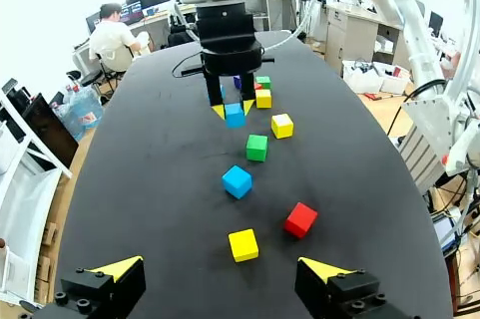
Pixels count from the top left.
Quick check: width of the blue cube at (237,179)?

I'd say 0.041 m.

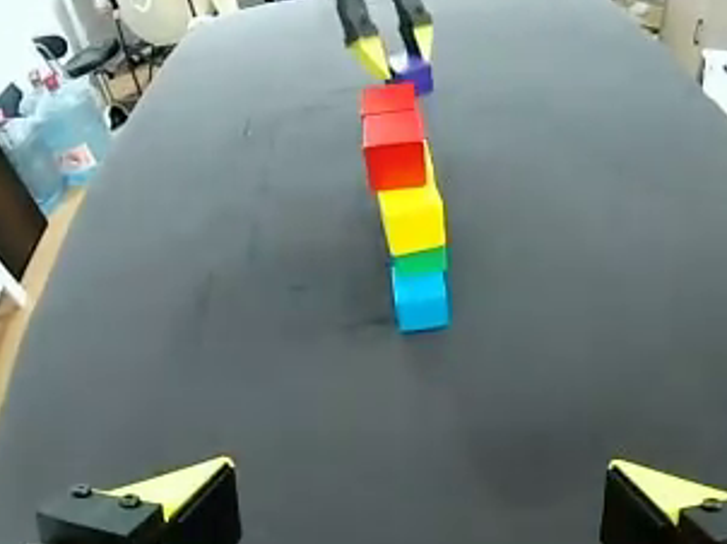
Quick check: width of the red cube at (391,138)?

I'd say 0.030 m.

